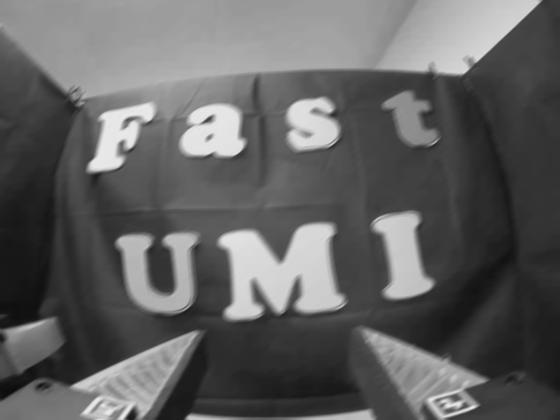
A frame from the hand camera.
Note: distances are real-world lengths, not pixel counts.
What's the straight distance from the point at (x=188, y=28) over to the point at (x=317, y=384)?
2.491 metres.
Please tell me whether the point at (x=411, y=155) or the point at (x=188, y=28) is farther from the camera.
The point at (x=188, y=28).
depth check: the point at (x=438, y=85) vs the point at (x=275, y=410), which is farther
The point at (x=438, y=85).
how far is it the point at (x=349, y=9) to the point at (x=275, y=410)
2.637 metres.
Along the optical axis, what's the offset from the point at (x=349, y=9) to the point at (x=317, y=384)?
-1.000 metres.
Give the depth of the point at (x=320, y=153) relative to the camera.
1.022 metres.
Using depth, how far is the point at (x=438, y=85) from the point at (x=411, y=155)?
0.478 metres.
